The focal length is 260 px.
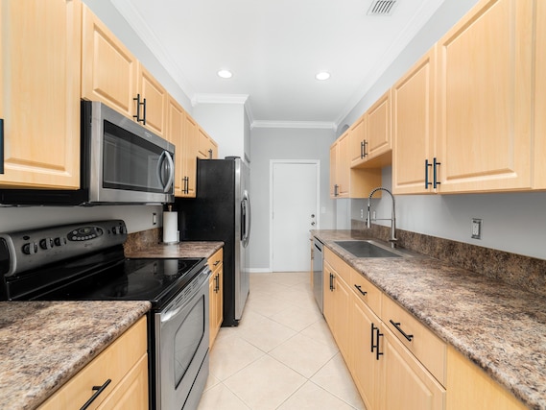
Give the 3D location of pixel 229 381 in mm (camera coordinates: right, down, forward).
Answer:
(-303, 1258, 1868)

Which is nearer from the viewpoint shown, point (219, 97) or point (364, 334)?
point (364, 334)

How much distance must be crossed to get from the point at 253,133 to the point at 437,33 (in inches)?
128

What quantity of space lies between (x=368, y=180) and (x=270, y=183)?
2.12 metres

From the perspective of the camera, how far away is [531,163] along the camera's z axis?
2.55ft

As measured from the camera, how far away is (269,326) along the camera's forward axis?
266 centimetres

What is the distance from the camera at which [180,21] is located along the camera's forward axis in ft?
7.13

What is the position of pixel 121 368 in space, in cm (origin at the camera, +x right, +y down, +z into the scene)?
(-50, 55, 89)

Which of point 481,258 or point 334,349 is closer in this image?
point 481,258

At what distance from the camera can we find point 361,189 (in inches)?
112

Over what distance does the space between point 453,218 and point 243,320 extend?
87.3 inches

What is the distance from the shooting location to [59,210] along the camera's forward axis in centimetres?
142

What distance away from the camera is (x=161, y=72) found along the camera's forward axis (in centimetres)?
268

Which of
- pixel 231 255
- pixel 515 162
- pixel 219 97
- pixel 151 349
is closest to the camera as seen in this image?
pixel 515 162

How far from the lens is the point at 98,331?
82 cm

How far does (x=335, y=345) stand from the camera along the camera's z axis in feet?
7.55

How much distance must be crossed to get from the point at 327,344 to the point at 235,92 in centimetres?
314

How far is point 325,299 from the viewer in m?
2.61

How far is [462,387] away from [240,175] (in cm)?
233

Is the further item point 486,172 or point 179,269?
point 179,269

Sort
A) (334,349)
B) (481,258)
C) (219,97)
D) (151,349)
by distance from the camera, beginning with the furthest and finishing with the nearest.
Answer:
1. (219,97)
2. (334,349)
3. (481,258)
4. (151,349)

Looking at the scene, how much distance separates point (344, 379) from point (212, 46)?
3.04 metres

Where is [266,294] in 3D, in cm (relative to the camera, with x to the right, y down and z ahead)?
(-8, 123, 359)
